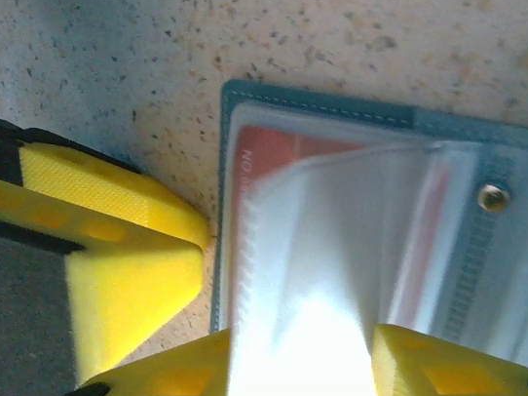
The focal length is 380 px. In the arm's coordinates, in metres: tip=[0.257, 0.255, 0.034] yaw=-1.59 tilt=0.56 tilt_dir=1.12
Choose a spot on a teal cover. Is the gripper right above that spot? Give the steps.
Teal cover: at (318, 104)
Spot straight below the gripper: (336, 319)
Offset right in the image ≈ -0.010 m
Offset up in the image ≈ 0.057 m
Image right, in the arm's axes = (cos(yaw), sin(yaw)) = (cos(-1.59), sin(-1.59)) = (-0.019, -1.000)
Image up, in the arm's axes = (-sin(yaw), cos(yaw)) = (1.000, -0.019)
Move = offset right × image right + offset up × image up = -0.010 × (-0.019, -1.000) + 0.057 × (1.000, -0.019) = (0.057, 0.009) m
New position = tip + move = (0.257, 0.255) + (0.057, 0.009) = (0.314, 0.264) m
Distance to move = √(0.057² + 0.009²) = 0.058 m
Lined up (within 0.02 m)? 0.058 ≥ 0.02, so no
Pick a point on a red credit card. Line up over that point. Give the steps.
Red credit card: at (283, 146)
Spot straight below the gripper: (336, 319)
Offset right in the image ≈ -0.018 m
Offset up in the image ≈ 0.046 m
Image right, in the arm's axes = (cos(yaw), sin(yaw)) = (cos(-1.59), sin(-1.59)) = (-0.019, -1.000)
Image up, in the arm's axes = (-sin(yaw), cos(yaw)) = (1.000, -0.019)
Move = offset right × image right + offset up × image up = -0.018 × (-0.019, -1.000) + 0.046 × (1.000, -0.019) = (0.046, 0.017) m
New position = tip + move = (0.257, 0.255) + (0.046, 0.017) = (0.303, 0.272) m
Distance to move = √(0.046² + 0.017²) = 0.049 m
Lined up to begin with (within 0.02 m)? 0.049 ≥ 0.02, so no
